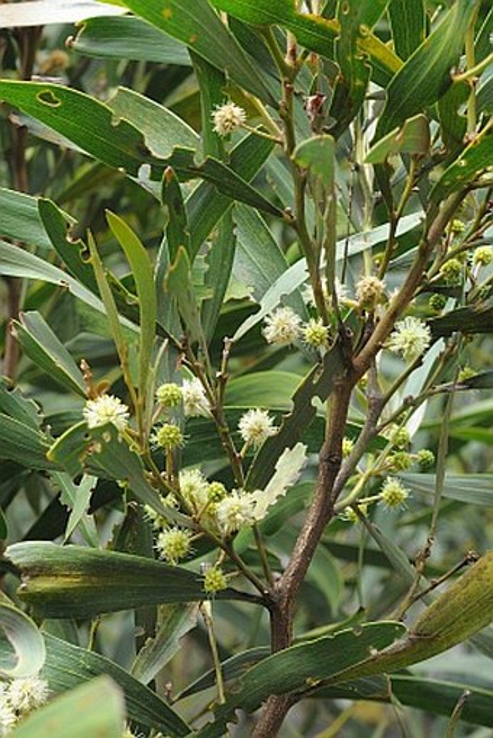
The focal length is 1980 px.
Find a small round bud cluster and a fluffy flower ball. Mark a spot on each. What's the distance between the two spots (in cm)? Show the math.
Small round bud cluster: pixel (409, 338), depth ≈ 49.2 cm
Fluffy flower ball: pixel (106, 412), depth ≈ 45.5 cm
Gap across the image ≈ 7.5 cm
Depth gap = 49.2 − 45.5 = 3.7 cm
Straight-line distance = √(gap across the image² + depth gap²) = √(7.5² + 3.7²) = 8.4 cm
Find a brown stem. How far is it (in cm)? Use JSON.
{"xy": [335, 458], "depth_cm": 50.1}
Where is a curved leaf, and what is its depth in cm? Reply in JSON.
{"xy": [100, 582], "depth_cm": 48.9}
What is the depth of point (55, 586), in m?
0.484
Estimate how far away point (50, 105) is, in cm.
49.2
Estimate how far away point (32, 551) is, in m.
0.482
